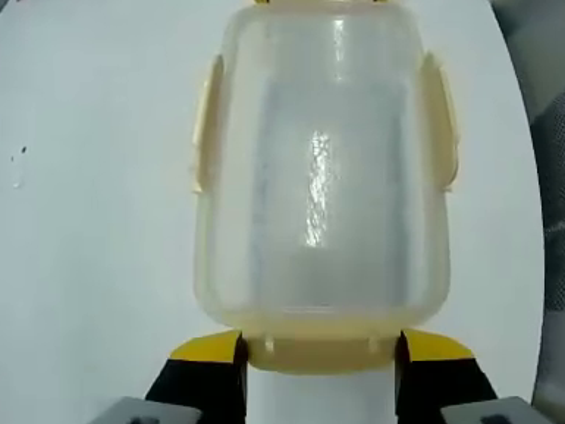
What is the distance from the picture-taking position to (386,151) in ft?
0.64

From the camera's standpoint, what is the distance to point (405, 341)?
0.316 feet

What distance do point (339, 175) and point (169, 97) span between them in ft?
0.62

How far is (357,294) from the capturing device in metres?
0.18

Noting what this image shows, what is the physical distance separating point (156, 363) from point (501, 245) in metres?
0.30

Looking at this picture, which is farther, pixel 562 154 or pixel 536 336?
pixel 562 154

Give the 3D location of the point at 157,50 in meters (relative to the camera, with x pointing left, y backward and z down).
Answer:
(0.145, -0.292, -0.172)

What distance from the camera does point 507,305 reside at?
0.626 ft

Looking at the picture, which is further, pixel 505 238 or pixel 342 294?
pixel 505 238

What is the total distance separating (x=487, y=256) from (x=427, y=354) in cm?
16.2

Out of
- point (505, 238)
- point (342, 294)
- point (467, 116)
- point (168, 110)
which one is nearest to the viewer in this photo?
point (342, 294)

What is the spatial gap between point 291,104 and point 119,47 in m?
0.26

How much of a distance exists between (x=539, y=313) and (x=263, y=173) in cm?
24.9

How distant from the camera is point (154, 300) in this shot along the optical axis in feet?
0.79

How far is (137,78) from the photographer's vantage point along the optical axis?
0.948 feet

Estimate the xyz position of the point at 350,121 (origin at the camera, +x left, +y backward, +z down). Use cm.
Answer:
(-4.5, -20.4, -6.2)

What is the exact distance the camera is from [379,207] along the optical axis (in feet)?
0.61

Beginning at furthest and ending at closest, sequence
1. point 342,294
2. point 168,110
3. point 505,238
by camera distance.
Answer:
point 168,110 > point 505,238 > point 342,294

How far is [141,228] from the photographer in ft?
0.84

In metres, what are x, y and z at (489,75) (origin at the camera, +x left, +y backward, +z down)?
(-0.192, -0.225, -0.128)

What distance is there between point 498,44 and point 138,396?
49.6 centimetres

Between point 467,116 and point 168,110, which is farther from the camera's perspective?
point 168,110

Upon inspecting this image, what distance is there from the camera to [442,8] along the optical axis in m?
0.25
